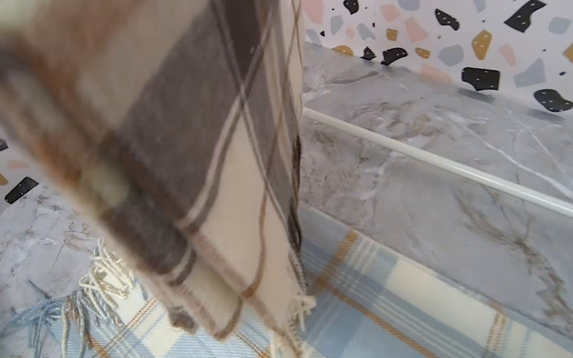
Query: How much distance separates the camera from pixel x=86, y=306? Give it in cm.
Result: 38.1 centimeters.
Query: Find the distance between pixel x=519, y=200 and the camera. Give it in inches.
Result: 16.3 inches.
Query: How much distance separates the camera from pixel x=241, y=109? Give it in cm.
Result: 15.4 centimeters.
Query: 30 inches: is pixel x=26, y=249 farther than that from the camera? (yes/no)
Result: No.
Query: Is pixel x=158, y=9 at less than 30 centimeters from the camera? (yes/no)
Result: Yes.
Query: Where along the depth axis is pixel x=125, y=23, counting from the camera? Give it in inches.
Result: 3.9 inches.
